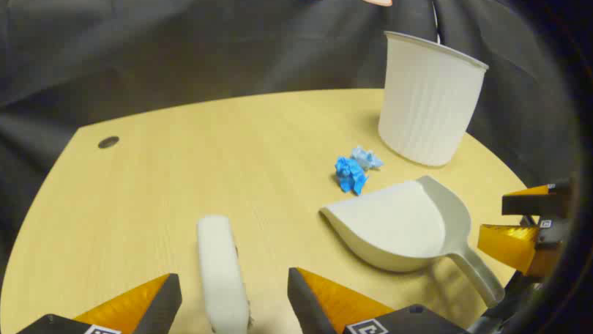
Give the depth of the spot at pixel (112,164) relative to the camera. Use a full sentence. -> The spot at pixel (112,164) sits 0.329 m from the camera.
What's the straight distance from the spot at pixel (75,182) over to the spot at pixel (112,164)? Use a full sentence. -> The actual distance between the spot at pixel (75,182) and the spot at pixel (112,164) is close to 0.086 m.
Looking at this photo, what's the depth of the spot at pixel (323,264)? Use a full sentence. -> From where the picture was taken, the spot at pixel (323,264) is about 0.258 m away.
